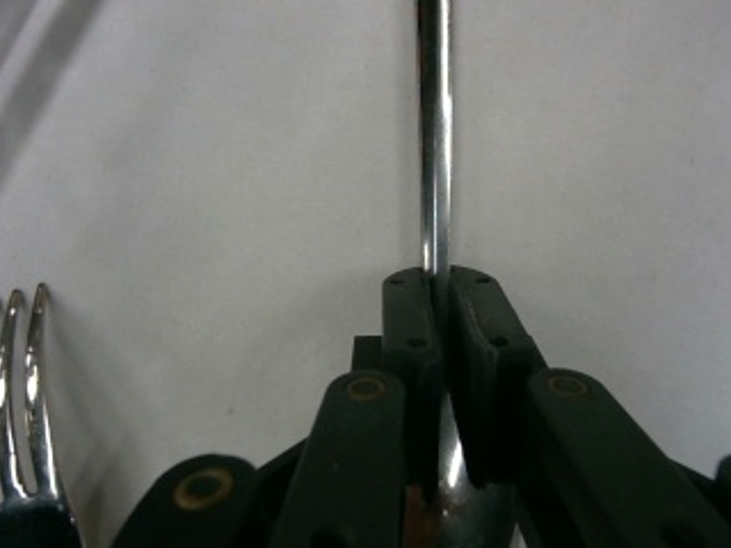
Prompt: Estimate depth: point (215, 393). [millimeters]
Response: About 113 mm

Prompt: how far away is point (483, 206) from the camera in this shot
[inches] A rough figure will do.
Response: About 4 in

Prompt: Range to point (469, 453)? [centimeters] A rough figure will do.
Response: About 8 cm

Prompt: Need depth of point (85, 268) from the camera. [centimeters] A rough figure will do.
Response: About 11 cm

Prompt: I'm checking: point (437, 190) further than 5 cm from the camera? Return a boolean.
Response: True

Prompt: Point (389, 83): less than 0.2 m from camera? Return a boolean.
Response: True

